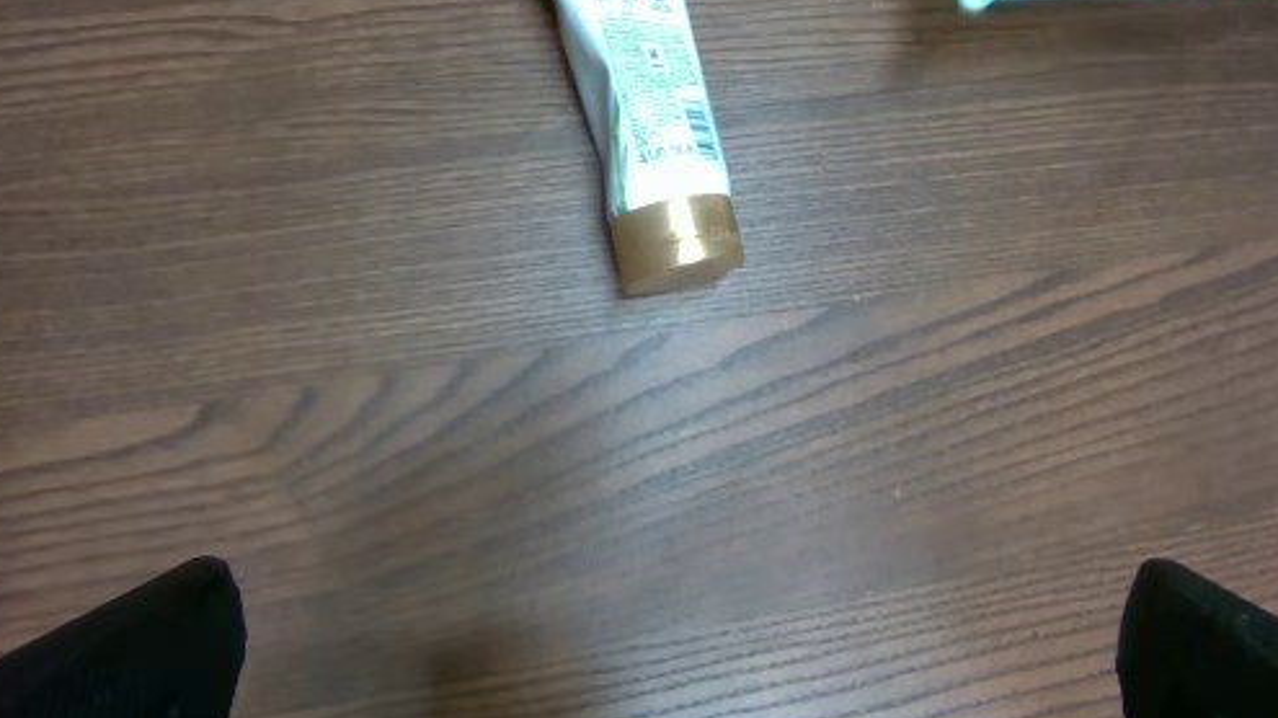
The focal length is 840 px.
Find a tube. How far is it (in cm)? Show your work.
Position in the image: (626, 63)
Opposite edges: (572, 71), (693, 34)
Size in the image = √((693 - 572)² + (71 - 34)²) = 127 px
Actual size ≈ 5.0 cm
Depth = focal length · actual size / size in the image = 840 · 5.0 / 127 = 33.1 cm
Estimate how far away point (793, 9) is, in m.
0.367
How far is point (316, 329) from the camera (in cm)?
33.4
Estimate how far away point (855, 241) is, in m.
0.361
